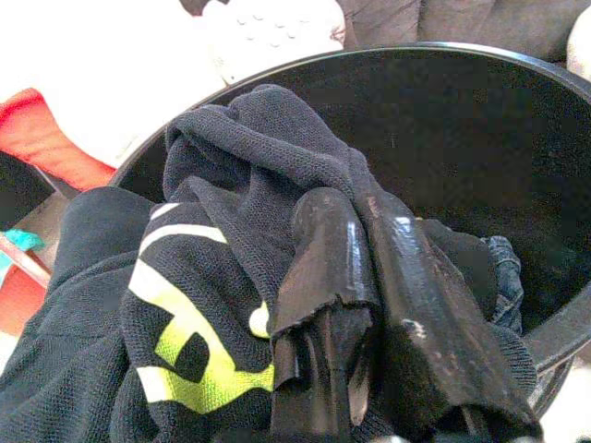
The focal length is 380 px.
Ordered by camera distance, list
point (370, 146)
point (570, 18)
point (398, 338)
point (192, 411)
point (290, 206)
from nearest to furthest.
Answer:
1. point (398, 338)
2. point (192, 411)
3. point (290, 206)
4. point (370, 146)
5. point (570, 18)

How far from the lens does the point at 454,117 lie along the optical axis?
0.321 metres

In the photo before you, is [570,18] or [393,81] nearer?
[393,81]

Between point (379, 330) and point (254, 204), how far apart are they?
0.205ft

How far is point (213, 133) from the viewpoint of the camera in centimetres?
12.6

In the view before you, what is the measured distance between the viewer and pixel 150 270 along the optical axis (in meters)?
0.094

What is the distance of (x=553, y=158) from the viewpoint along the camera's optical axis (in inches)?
10.07

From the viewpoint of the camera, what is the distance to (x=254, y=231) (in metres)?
0.105

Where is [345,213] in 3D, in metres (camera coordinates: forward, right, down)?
(0.078, 0.011, 0.000)

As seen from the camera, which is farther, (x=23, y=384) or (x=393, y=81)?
(x=393, y=81)

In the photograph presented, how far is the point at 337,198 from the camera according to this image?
0.089 metres

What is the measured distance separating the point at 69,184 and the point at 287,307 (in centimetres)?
89.5

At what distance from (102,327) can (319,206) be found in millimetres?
95

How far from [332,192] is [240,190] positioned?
0.147ft

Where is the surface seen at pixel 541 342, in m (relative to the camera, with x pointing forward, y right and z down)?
(0.117, 0.078, 0.040)

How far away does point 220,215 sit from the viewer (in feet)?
0.351

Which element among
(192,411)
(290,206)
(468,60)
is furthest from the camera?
(468,60)

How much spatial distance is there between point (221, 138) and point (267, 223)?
3.6cm

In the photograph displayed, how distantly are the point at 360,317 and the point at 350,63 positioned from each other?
327mm

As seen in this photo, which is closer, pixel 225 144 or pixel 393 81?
pixel 225 144

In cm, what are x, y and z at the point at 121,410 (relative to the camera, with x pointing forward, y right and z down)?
(8.0, -3.7, 4.2)

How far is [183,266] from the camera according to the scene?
9.5 centimetres

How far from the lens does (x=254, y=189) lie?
0.116m
